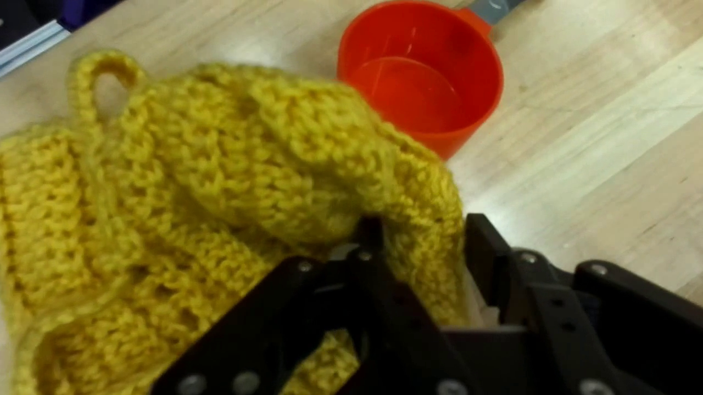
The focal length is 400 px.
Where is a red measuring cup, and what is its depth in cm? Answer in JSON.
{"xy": [418, 61], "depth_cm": 18.8}
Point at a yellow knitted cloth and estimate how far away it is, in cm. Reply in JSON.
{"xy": [165, 198], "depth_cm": 13.6}
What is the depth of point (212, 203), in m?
0.128
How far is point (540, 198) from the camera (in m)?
0.179
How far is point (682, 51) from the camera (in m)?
0.189
